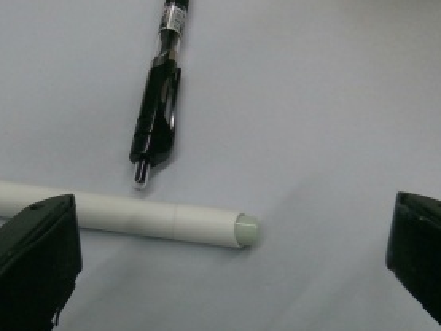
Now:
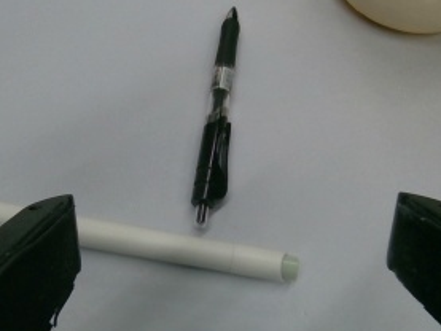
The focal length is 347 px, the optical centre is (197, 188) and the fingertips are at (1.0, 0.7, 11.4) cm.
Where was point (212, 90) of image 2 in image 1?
[159, 32]
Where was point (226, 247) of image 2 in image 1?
[167, 209]
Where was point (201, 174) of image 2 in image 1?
[142, 125]
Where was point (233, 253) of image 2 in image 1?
[174, 217]
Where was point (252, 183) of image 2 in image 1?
[205, 136]
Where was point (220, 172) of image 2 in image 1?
[165, 125]
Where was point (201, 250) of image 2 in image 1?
[138, 215]
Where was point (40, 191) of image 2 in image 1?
out of view
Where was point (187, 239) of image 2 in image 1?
[122, 202]
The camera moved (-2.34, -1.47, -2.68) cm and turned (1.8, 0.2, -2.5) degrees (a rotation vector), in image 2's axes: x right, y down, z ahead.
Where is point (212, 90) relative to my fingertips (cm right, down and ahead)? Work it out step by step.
In image 1: (159, 32)
Lens distortion: small
Without the rotation = (159, 32) rotated by (-1.8, -0.2, 2.5) degrees = (165, 43)
Parallax in x = 165 - 212 = -47 px
Pixels from centre = 165 - 197 = -32 px
Depth = (focal length · move right - pixels from centre · move ahead) / parallax = (347 · (-2.34) - (-32) · (-2.68)) / (-47) = (-811.98 - 85.76) / (-47) = -897.74 / (-47) = 19.1 cm
Right of the camera = (x - centre x) · depth / focal length = (212 - 197) · 19.1 / 347 = 0.8 cm
Down from the camera = (y - centre y) · depth / focal length = (90 - 188) · 19.1 / 347 = -5.4 cm
From the fingertips = (right, down, depth) - fingertips = (0.8, -5.4, 19.1) - (1.0, 0.7, 11.4) = (-0.2, -6.1, 7.7) cm
Between the fingers? no
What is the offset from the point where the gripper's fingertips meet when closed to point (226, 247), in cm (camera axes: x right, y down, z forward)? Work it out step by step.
In image 1: (167, 209)
Lens distortion: small
Without the rotation = (167, 209) rotated by (-1.8, -0.2, 2.5) degrees = (165, 219)
Parallax in x = 165 - 226 = -61 px
Pixels from centre = 165 - 197 = -32 px
Depth = (focal length · move right - pixels from centre · move ahead) / parallax = (347 · (-2.34) - (-32) · (-2.68)) / (-61) = (-811.98 - 85.76) / (-61) = -897.74 / (-61) = 14.7 cm
Right of the camera = (x - centre x) · depth / focal length = (226 - 197) · 14.7 / 347 = 1.2 cm
Down from the camera = (y - centre y) · depth / focal length = (247 - 188) · 14.7 / 347 = 2.5 cm
From the fingertips = (right, down, depth) - fingertips = (1.2, 2.5, 14.7) - (1.0, 0.7, 11.4) = (0.2, 1.8, 3.3) cm
Between the fingers? no
